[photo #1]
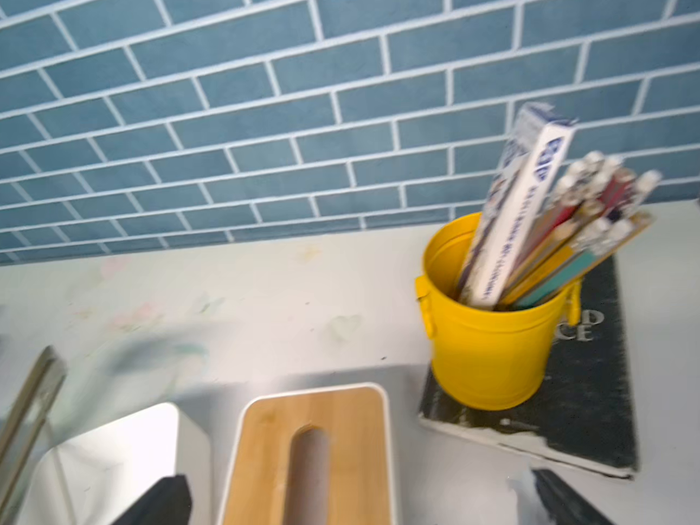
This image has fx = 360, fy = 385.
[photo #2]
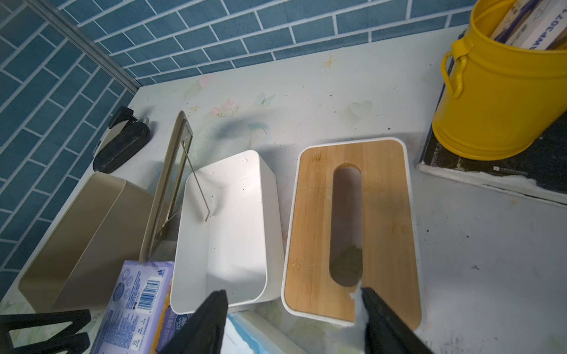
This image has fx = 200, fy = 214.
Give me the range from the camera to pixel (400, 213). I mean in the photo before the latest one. 52.0 cm.
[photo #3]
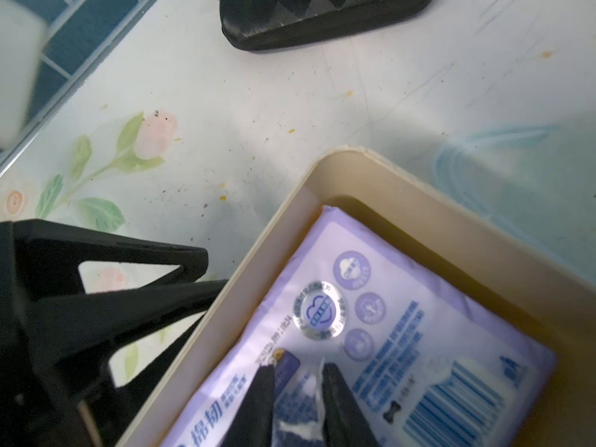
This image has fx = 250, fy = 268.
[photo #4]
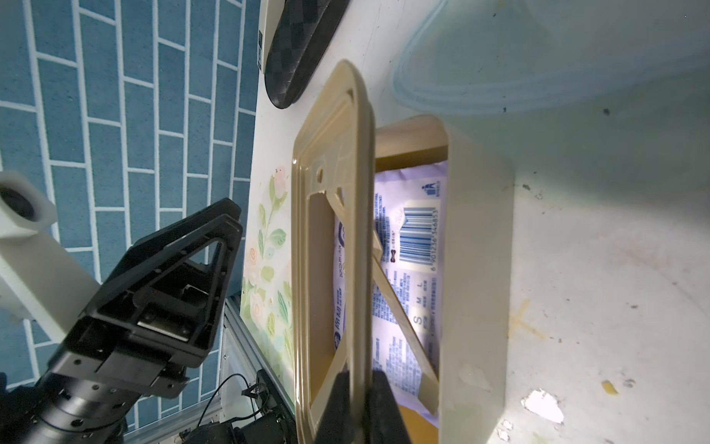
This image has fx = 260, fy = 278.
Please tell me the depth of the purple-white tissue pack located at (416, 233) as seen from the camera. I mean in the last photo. 14.2 cm.
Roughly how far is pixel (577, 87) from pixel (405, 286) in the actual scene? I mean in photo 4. 14.3 cm.
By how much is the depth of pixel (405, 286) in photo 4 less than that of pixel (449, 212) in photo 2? 7.6 cm.
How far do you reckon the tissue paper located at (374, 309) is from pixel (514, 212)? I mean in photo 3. 13.0 cm.
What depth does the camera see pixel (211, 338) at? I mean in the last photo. 14.8 cm.
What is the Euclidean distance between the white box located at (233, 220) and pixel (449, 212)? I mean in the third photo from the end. 28.4 cm.
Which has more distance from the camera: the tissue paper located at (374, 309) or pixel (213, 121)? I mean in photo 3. Pixel (213, 121).
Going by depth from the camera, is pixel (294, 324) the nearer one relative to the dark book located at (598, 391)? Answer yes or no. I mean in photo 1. No.
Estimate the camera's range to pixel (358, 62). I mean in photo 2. 37.6 cm.
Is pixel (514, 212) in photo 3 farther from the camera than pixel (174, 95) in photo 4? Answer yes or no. No.
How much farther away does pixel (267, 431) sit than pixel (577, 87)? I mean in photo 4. 21.7 cm.
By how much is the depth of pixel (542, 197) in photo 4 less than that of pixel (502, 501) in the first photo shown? 10.4 cm.
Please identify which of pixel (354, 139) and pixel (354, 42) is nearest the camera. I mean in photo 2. Pixel (354, 139).
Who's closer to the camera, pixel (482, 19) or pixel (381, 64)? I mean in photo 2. Pixel (482, 19).
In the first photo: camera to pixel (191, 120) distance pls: 49.0 cm.
